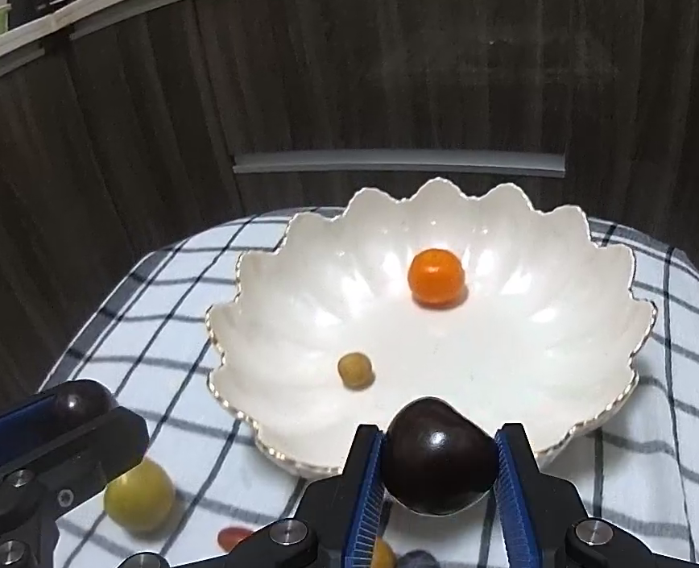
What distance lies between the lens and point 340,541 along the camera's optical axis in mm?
78

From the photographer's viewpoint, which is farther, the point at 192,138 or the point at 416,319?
the point at 192,138

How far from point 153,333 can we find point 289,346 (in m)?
0.149

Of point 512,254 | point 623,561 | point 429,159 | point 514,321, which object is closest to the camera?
point 623,561

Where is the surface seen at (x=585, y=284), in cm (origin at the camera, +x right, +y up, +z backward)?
(16.5, 0.1, -32.2)

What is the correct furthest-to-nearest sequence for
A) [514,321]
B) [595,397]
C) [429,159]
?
[429,159] → [514,321] → [595,397]

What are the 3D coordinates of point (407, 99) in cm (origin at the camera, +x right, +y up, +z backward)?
(8.1, 28.0, -71.5)

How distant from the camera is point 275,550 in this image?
0.075m

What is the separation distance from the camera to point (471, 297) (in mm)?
381

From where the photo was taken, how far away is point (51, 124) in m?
0.872

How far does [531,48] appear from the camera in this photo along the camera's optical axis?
0.600 metres

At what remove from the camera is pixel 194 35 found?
754 mm

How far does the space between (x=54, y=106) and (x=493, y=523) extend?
1.074 metres

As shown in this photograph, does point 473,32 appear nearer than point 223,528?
No

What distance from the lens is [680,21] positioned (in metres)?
0.487

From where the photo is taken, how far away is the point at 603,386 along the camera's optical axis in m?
0.246

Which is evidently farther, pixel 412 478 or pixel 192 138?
pixel 192 138

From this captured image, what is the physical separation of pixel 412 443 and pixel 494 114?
2.206ft

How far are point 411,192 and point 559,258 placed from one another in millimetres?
482

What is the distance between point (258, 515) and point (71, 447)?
0.188 meters

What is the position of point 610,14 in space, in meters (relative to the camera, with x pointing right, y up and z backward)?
(0.330, 0.369, -0.526)

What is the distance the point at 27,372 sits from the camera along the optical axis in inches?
34.06
